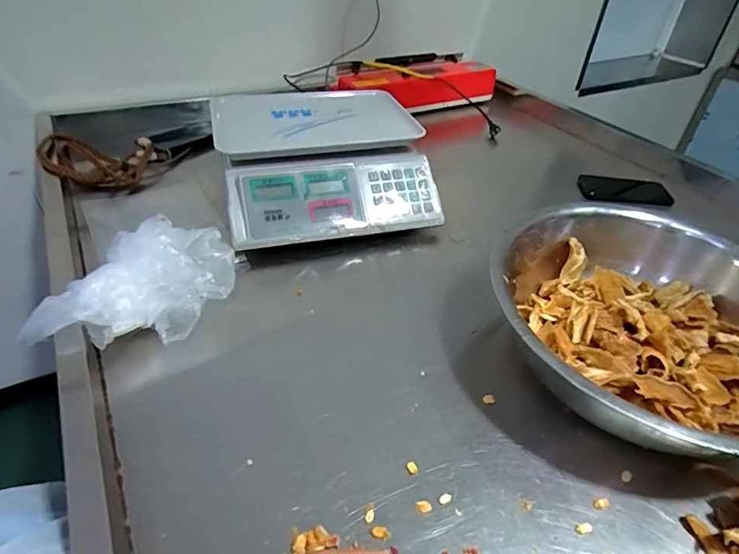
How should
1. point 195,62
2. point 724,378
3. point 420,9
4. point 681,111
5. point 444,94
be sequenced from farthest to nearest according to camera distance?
point 681,111 > point 444,94 > point 420,9 > point 195,62 > point 724,378

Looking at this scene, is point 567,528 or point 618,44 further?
point 618,44

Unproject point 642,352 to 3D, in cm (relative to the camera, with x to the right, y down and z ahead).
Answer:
(27.4, 7.6, 44.0)

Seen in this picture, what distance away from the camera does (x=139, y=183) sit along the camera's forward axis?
0.61 meters

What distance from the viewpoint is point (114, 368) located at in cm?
46.2

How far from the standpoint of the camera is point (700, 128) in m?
1.37

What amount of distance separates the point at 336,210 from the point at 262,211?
9.2 cm

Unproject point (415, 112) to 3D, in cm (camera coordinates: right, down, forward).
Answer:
(8.5, -30.4, 81.8)

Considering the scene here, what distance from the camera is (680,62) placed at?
125.4 centimetres

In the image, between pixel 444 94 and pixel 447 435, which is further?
pixel 444 94

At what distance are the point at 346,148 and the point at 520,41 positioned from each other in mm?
607

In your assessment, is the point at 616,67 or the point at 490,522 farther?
the point at 616,67

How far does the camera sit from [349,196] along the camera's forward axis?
57.0 cm

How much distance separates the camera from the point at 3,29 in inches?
17.06

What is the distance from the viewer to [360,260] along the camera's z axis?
60.6cm

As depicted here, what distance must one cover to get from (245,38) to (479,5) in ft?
1.56

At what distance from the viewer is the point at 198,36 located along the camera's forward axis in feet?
1.65

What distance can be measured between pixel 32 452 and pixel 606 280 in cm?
101.8

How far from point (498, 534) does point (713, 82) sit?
1.51m

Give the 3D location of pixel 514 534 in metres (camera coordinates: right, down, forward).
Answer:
(0.119, 0.212, 0.362)

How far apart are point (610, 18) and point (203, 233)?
1.05m

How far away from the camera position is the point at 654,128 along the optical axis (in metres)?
1.32

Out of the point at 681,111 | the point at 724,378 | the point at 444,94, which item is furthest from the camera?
the point at 681,111
